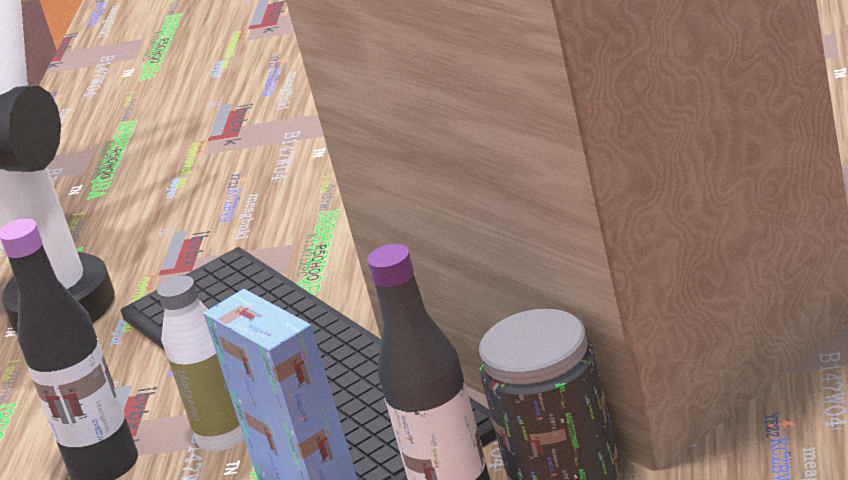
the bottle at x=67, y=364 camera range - 6 ft
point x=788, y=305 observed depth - 6 ft
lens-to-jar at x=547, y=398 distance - 5 ft
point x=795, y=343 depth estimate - 6 ft
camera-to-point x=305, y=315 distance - 7 ft
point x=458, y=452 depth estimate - 5 ft
